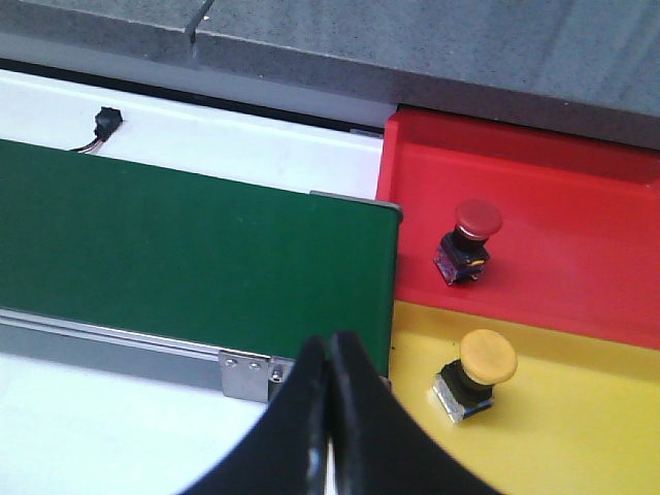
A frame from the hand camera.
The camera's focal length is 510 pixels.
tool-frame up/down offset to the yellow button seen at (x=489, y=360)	Down by 4.8 in.
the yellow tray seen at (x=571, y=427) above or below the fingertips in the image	Below.
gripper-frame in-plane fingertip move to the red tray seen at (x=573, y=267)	Right by 9.0 in, down by 5.1 in.
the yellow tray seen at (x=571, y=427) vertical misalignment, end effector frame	Down by 7.9 in.
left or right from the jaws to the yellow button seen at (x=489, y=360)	Right.
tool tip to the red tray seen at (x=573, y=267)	17.2 in.
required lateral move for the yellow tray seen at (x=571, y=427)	Right.
